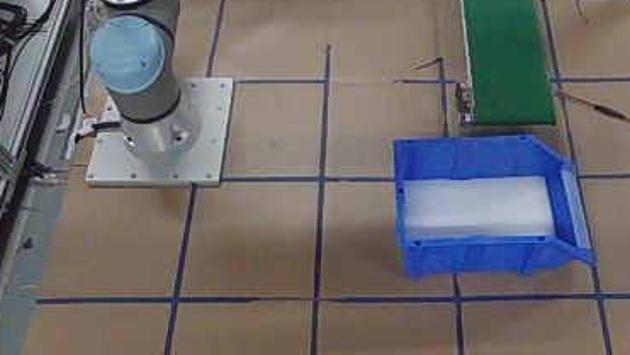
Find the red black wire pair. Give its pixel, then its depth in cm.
(605, 111), 125.4 cm
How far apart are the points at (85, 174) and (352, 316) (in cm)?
58.2
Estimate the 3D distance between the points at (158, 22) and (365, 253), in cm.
54.0
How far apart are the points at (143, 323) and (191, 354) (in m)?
0.101
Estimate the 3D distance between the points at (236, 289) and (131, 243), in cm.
21.7
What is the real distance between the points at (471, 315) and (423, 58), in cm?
57.1
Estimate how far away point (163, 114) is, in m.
1.123
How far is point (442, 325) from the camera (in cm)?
103.7
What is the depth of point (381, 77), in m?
1.300
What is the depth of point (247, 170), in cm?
119.3
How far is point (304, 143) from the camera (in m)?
1.225
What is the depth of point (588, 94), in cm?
127.4
